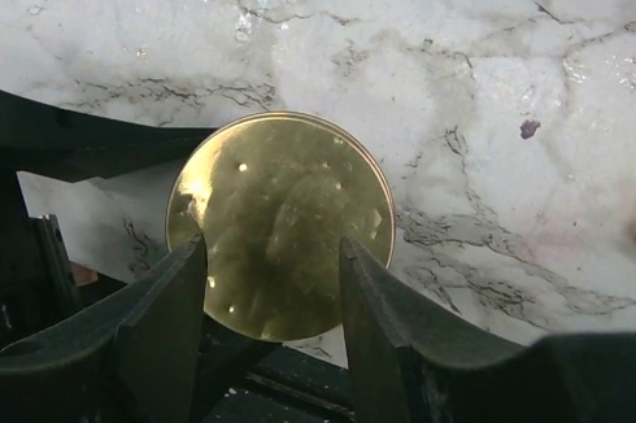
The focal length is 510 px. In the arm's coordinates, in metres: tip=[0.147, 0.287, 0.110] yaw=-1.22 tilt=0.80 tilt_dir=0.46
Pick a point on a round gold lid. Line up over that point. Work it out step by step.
Round gold lid: pixel (279, 184)
Where the gripper would land: (285, 233)
Offset right in the picture ≈ -0.002 m
Offset up in the picture ≈ 0.018 m
Picture right, in the arm's axes = (cos(yaw), sin(yaw)) = (cos(-1.22), sin(-1.22)) = (0.344, -0.939)
Picture up, in the arm's axes = (-sin(yaw), cos(yaw)) = (0.939, 0.344)
Move = offset right × picture right + offset up × picture up = -0.002 × (0.344, -0.939) + 0.018 × (0.939, 0.344) = (0.016, 0.008) m
Target = tip + move = (0.147, 0.287) + (0.016, 0.008) = (0.163, 0.295) m
Length of the move = √(0.016² + 0.008²) = 0.018 m
Lined up before the move (within 0.02 m)? 0.018 < 0.02, so yes
